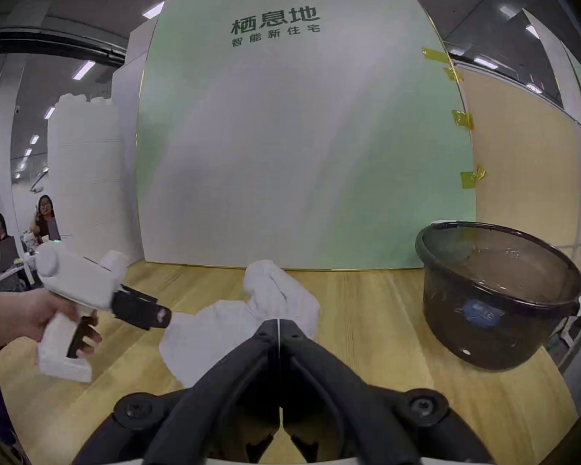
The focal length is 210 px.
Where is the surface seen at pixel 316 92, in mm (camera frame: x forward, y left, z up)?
(478, -76, 382)

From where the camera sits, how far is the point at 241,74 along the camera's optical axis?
49.9cm

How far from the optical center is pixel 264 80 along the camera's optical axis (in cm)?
49.3

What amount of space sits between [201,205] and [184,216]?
79 mm

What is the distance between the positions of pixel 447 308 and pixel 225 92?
74.6cm

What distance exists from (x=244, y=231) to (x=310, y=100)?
0.410 meters

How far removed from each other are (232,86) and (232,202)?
362mm

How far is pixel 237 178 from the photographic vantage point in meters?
0.554

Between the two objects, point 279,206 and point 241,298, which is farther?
point 279,206

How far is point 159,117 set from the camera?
55.8 cm

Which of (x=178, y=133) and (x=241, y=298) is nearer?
(x=241, y=298)

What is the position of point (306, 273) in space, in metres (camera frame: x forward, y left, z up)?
(0.564, -0.044, -0.112)

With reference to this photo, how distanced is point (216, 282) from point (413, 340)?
0.487 m

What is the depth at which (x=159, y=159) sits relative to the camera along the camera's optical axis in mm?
583

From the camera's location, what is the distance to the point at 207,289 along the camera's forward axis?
0.499 m

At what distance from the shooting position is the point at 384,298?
41.9cm

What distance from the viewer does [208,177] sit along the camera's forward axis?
567mm

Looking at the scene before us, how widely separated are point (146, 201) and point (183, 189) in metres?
0.184

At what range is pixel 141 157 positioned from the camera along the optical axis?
59.3 cm

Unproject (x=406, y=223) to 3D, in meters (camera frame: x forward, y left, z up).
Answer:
(0.500, -0.312, 0.023)
